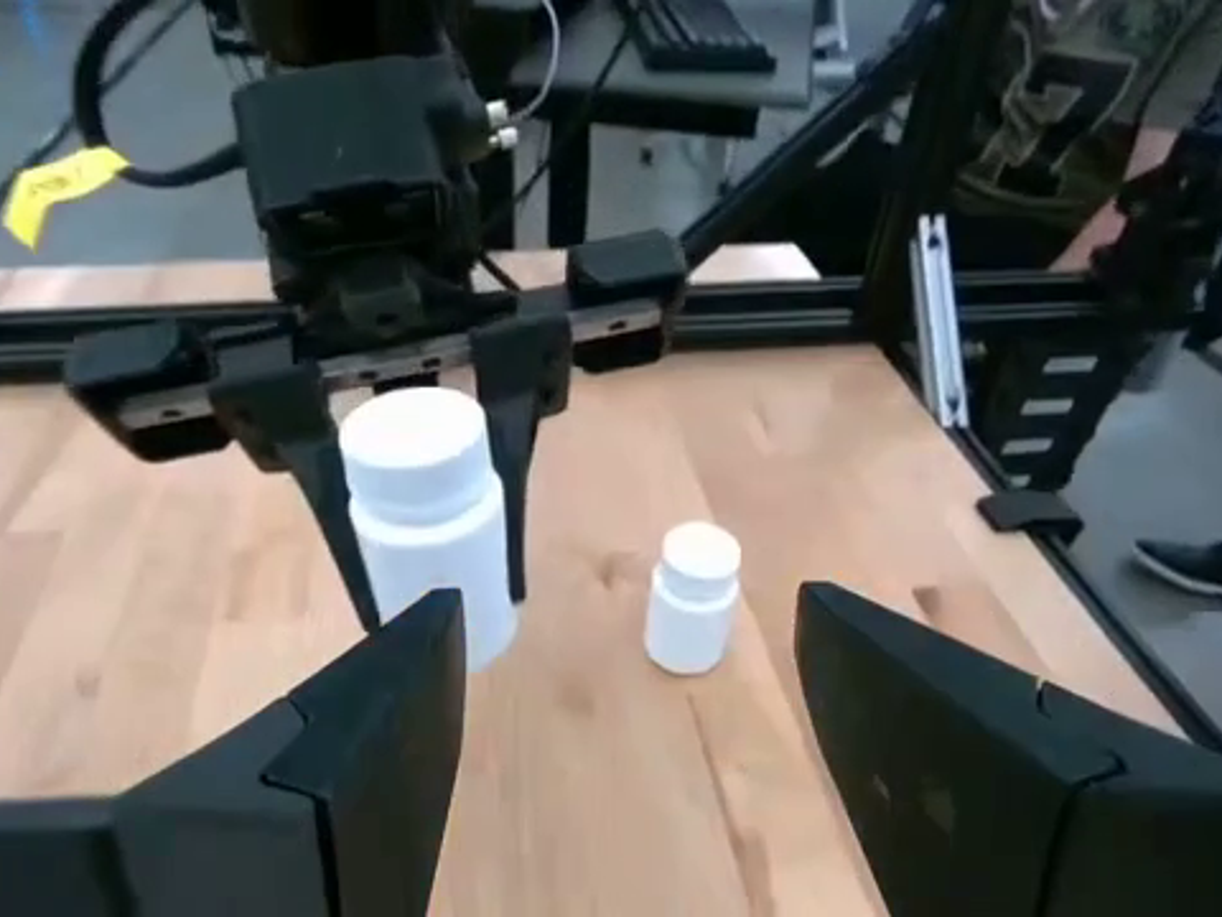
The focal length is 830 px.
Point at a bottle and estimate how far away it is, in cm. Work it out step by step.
Pixel: (426, 485)
Endpoints: (361, 541), (505, 520)
Apparent size = sqrt((505 - 361)^2 + (541 - 520)^2) = 146 px
Real size ≈ 3.6 cm
Depth = focal length * real size / apparent size = 830 * 3.6 / 146 = 20.5 cm
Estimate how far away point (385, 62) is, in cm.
20.2
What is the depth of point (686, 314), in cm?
64.5
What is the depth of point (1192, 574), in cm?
157.8
